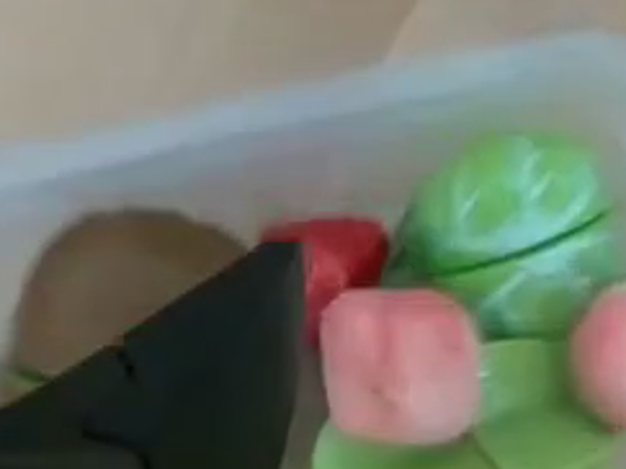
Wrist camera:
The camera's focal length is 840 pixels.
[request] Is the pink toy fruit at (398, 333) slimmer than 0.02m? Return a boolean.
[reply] False
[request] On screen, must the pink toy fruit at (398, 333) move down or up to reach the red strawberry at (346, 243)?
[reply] up
